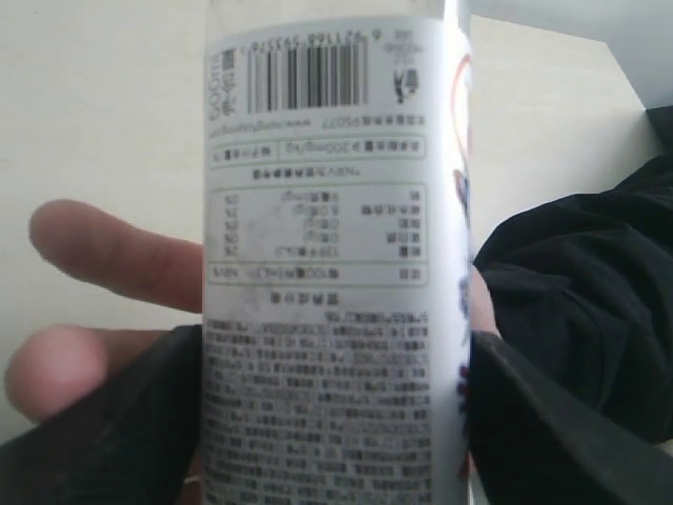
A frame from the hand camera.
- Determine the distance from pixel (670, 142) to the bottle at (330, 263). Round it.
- ~61 centimetres
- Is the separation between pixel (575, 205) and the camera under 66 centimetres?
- yes
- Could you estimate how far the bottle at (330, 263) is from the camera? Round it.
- ~9 centimetres
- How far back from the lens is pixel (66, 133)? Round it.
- ~24 centimetres
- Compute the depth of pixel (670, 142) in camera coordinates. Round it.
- ~57 centimetres
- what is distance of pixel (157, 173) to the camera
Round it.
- ~26 centimetres
